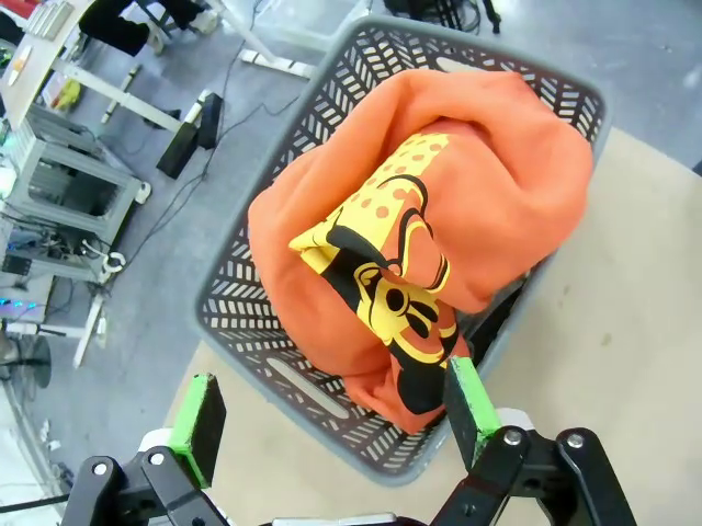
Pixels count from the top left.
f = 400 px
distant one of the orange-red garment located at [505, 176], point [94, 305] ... point [94, 305]
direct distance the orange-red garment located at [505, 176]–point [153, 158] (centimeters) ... 215.7
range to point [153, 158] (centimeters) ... 192.4
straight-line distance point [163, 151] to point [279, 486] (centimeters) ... 195.5
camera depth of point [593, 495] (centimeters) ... 6.8
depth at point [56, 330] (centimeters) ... 168.6
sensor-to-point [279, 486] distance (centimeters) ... 39.9
